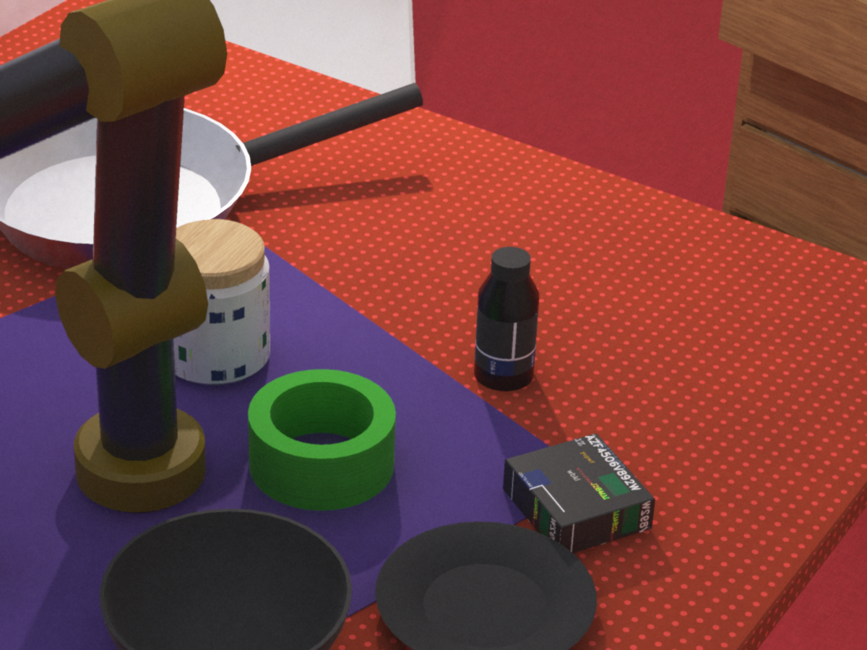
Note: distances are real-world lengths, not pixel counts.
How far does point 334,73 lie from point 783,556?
149.5 centimetres

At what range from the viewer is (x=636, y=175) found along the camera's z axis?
11.900ft

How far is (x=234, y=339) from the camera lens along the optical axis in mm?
1683

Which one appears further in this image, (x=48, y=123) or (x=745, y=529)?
(x=745, y=529)

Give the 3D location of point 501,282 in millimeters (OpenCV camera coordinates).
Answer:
(51, -32, 1673)

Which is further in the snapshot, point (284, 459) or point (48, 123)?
point (284, 459)

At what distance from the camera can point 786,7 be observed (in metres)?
2.689

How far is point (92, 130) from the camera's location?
1.979 metres

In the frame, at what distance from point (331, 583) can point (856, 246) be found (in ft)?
5.088

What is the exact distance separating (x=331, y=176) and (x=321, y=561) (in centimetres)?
57.4

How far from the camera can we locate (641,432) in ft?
5.516

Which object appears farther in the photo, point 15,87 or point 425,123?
point 425,123

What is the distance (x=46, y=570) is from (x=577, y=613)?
370 millimetres

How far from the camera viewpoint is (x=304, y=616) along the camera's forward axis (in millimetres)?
1479

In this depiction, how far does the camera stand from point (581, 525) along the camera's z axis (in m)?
1.548

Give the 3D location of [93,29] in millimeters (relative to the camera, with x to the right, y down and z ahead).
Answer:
(-209, -181, 1350)

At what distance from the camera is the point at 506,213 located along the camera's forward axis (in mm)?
1934
